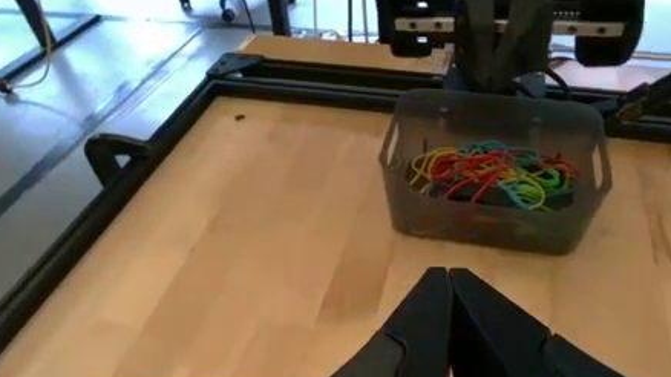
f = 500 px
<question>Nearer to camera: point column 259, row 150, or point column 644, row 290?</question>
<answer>Point column 644, row 290</answer>
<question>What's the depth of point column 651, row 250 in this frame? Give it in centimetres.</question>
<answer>About 42.5 cm</answer>
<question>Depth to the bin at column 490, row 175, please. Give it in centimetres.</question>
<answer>About 45.4 cm</answer>
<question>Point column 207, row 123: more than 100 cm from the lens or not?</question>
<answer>Nope</answer>
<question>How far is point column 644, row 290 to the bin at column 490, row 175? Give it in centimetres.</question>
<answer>About 16.5 cm</answer>
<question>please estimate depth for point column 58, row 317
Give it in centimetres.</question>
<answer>About 44.0 cm</answer>
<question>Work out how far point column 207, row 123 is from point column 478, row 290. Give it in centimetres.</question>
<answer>About 58.8 cm</answer>
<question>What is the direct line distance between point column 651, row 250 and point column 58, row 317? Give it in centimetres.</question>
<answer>About 52.6 cm</answer>
